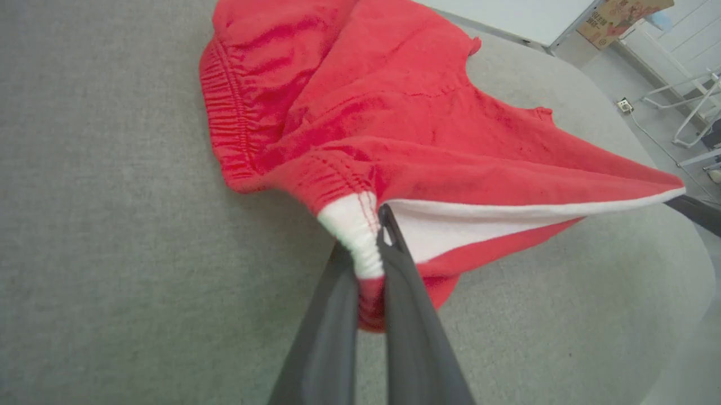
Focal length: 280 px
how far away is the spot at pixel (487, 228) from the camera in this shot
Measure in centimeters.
16.1 cm

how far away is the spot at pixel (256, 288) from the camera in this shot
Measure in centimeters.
12.4 cm

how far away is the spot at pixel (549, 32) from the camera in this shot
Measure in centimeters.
129.0 cm

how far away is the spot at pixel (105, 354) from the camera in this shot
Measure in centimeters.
9.6 cm

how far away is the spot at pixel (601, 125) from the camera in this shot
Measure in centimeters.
39.8 cm

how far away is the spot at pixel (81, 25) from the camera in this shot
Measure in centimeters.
14.8 cm

